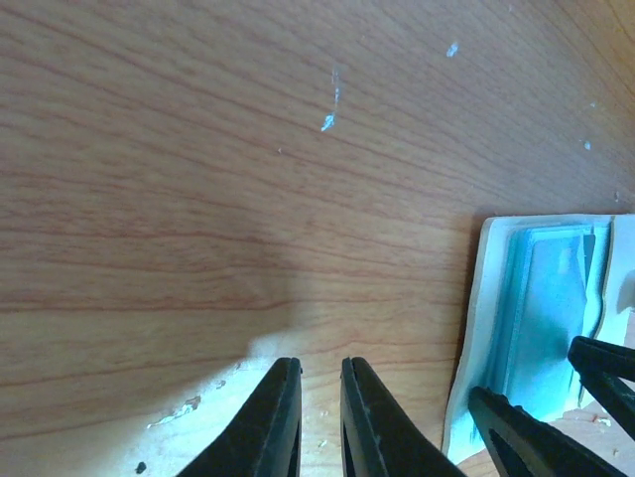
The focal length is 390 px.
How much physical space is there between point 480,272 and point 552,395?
8.2cm

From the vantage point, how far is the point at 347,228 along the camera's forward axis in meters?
0.113

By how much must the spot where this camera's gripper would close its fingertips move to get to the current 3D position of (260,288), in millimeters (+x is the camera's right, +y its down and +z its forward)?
(-15, -22, 7)

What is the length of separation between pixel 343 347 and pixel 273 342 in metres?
0.025

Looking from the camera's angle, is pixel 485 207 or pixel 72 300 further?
pixel 485 207

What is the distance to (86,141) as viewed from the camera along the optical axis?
0.075m

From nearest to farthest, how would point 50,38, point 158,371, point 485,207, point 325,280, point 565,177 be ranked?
1. point 50,38
2. point 158,371
3. point 325,280
4. point 485,207
5. point 565,177

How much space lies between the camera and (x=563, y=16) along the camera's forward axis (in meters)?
0.153

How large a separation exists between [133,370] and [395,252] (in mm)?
81

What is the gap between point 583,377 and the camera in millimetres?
169

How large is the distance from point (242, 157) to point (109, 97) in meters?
0.030

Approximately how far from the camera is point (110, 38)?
2.93 inches

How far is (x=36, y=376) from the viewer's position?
0.254 ft

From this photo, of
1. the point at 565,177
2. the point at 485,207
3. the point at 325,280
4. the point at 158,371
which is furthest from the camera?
the point at 565,177

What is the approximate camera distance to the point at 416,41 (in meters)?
0.115

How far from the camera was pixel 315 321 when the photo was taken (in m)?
0.113

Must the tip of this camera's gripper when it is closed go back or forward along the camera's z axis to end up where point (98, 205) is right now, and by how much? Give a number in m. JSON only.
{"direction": "back", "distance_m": 0.017}

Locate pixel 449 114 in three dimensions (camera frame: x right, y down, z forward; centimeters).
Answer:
(4.5, -4.1, 12.8)

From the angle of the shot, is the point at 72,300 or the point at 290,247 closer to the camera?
the point at 72,300

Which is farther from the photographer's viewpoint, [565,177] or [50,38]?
[565,177]

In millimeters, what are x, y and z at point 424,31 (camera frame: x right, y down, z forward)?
(33, -63, 116)

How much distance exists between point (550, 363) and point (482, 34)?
13.9 centimetres

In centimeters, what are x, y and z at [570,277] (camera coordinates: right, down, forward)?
(11.2, 1.7, 16.8)

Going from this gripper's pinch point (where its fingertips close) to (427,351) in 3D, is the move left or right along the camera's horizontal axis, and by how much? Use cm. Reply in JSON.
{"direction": "right", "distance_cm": 4.0}

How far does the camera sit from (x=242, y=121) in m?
0.091

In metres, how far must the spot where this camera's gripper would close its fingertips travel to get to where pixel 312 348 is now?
0.019

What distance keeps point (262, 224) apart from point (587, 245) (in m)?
0.157
